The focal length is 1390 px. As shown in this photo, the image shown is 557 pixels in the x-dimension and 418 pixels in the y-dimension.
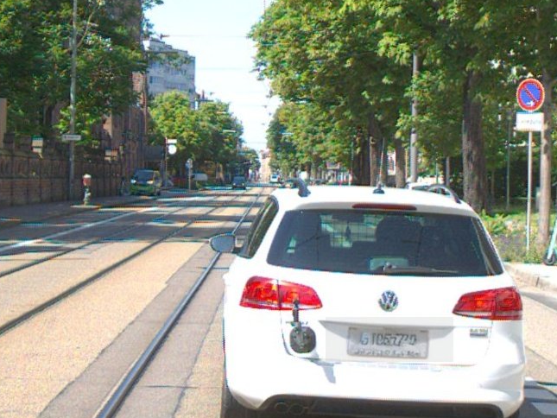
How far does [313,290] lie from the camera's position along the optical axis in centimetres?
763

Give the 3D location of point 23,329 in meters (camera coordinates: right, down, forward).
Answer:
(-2.48, 1.12, 13.49)

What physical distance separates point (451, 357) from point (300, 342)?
2.54 ft

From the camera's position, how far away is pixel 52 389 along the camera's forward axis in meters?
9.81

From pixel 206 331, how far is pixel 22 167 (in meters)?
46.5

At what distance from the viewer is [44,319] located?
48.2 feet

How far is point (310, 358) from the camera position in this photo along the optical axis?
280 inches

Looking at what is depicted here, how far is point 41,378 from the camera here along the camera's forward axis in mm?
10353

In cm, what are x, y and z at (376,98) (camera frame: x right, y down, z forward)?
(394, -424, 5678)

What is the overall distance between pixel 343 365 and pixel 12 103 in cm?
5982

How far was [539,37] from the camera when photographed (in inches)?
1103

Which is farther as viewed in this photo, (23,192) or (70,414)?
(23,192)

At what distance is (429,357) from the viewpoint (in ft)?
23.7

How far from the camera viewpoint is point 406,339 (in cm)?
721

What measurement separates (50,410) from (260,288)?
2436 mm

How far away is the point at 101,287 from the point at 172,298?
6.53 feet

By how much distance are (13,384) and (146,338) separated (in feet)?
10.8

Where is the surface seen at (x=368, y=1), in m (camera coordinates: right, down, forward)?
(2.44, -5.39, 38.18)

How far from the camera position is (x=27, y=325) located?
14.1 meters
